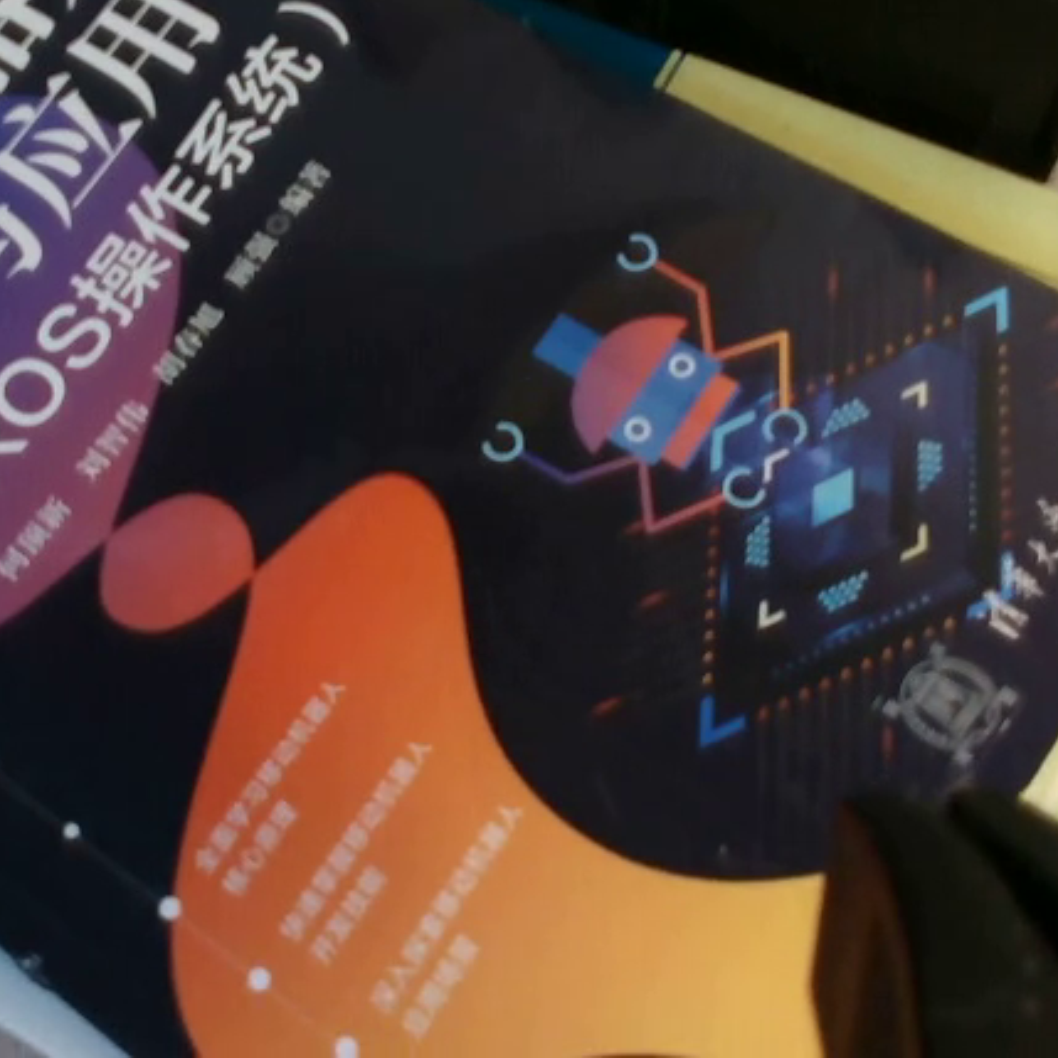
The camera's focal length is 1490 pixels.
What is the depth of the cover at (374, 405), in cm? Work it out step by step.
Actual size ≈ 17.3 cm
Edge pixels: (71, 1000), (555, 53)
Size in the image = sqrt((555 - 71)^2 + (1000 - 53)^2) = 1064 px
Distance = focal length * actual size / size in the image = 1490 * 17.3 / 1064 = 24.2 cm
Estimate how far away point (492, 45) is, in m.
0.261
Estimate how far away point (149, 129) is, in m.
0.264
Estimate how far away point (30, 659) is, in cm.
23.5
